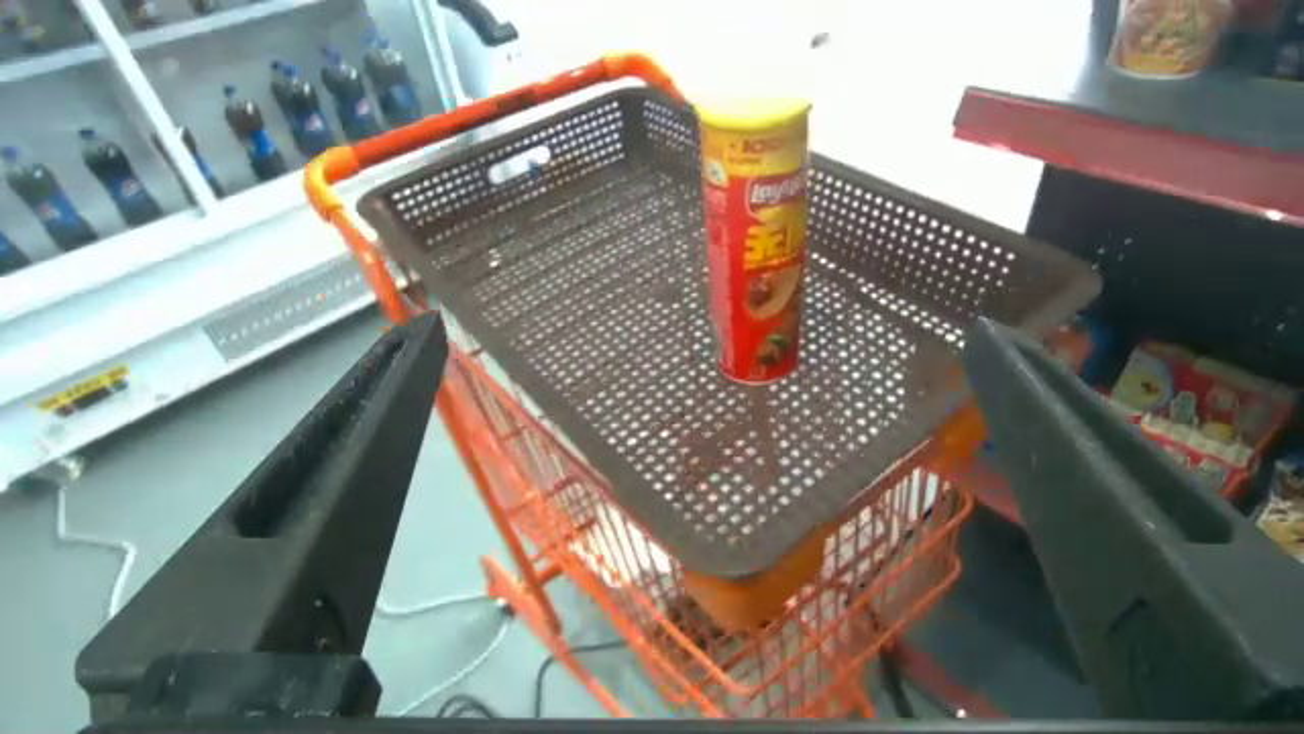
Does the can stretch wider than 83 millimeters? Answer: No.
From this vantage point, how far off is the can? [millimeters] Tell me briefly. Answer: Estimated at 419 millimeters.
